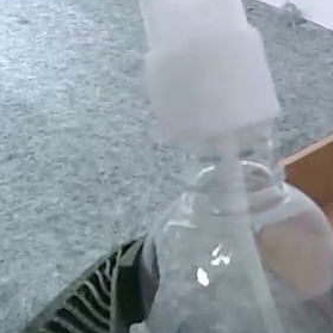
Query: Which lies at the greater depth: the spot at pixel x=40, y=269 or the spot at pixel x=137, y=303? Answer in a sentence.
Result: Of the spot at pixel x=40, y=269 and the spot at pixel x=137, y=303, the more remote from the camera is the spot at pixel x=40, y=269.
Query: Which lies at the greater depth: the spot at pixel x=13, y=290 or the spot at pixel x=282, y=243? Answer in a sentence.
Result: Of the spot at pixel x=13, y=290 and the spot at pixel x=282, y=243, the more remote from the camera is the spot at pixel x=13, y=290.
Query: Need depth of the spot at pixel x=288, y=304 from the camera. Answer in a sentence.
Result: The spot at pixel x=288, y=304 appears at a camera distance of 10.0 cm.
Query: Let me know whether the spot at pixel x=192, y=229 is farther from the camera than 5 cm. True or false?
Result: true
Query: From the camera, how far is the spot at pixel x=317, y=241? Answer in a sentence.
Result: The estimated depth of the spot at pixel x=317, y=241 from the camera is 10.2 cm.
